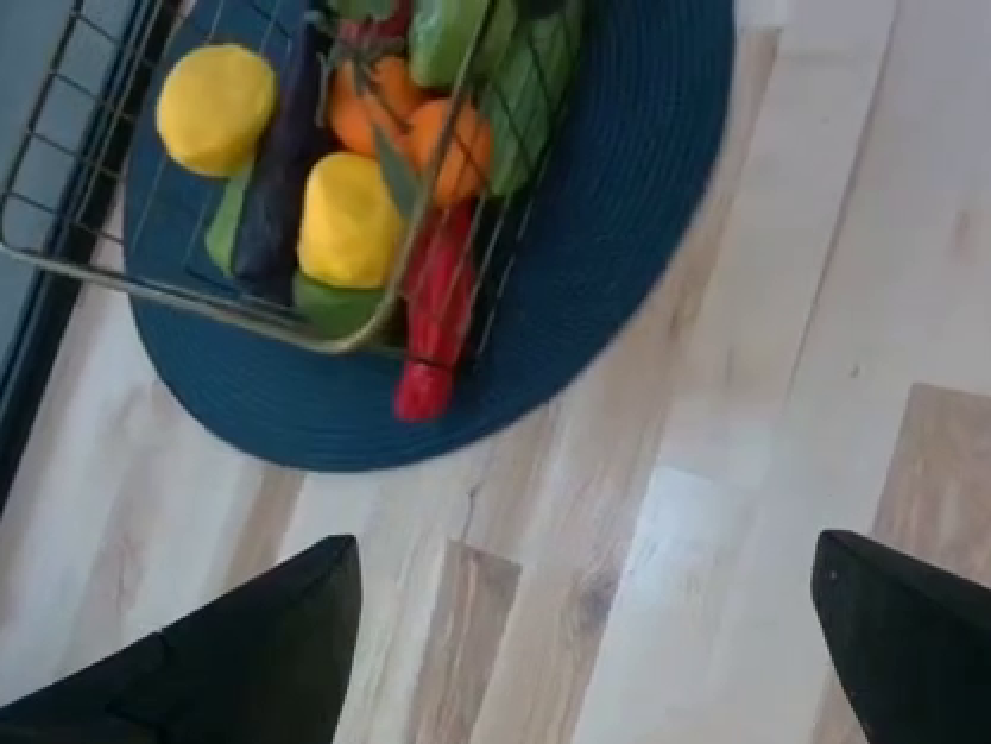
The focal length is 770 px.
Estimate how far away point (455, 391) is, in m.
0.373
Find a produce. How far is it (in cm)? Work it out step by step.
Pixel: (352, 222)
Edges: (344, 285), (360, 155)
Apparent span = sqrt((360 - 344)**2 + (285 - 155)**2) = 131 px
Actual span ~ 5.8 cm
Depth = focal length * actual span / apparent span = 770 * 5.8 / 131 = 34.1 cm
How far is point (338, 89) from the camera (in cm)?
33.9
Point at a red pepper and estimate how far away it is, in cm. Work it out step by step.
Pixel: (443, 276)
Edges: (428, 418), (445, 212)
Apparent span = sqrt((445 - 428)**2 + (418 - 212)**2) = 207 px
Actual span ~ 9.2 cm
Depth = focal length * actual span / apparent span = 770 * 9.2 / 207 = 34.2 cm
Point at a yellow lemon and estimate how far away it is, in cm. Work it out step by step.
Pixel: (215, 105)
Edges: (185, 168), (242, 48)
Apparent span = sqrt((242 - 185)**2 + (168 - 48)**2) = 133 px
Actual span ~ 6.5 cm
Depth = focal length * actual span / apparent span = 770 * 6.5 / 133 = 37.6 cm
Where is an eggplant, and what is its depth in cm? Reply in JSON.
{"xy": [300, 141], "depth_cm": 36.9}
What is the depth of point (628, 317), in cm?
34.5
